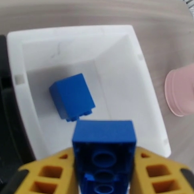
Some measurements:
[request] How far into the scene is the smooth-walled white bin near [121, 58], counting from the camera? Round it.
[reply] 0.17 meters
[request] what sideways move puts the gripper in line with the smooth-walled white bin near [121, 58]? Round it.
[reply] 0.02 meters to the right
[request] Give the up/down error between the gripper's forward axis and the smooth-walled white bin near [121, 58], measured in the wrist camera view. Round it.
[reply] 0.02 meters up
